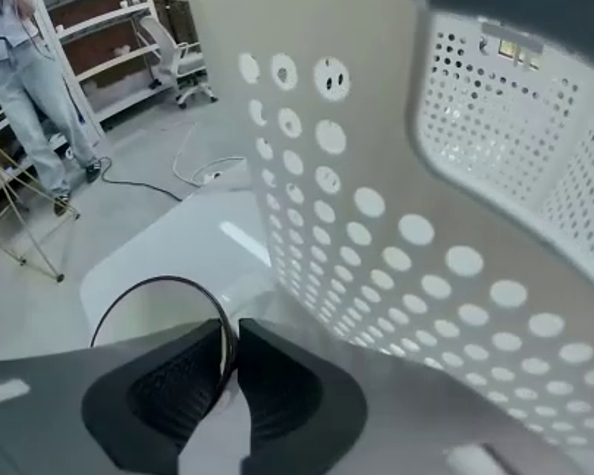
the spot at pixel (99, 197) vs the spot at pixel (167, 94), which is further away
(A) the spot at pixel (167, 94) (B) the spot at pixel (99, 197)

A

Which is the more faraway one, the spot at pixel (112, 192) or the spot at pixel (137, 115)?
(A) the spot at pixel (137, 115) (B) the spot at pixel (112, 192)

A

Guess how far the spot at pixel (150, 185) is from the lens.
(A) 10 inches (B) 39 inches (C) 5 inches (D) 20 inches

B

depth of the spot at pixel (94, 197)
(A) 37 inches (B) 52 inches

A

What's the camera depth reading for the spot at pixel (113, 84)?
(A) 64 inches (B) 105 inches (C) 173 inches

A

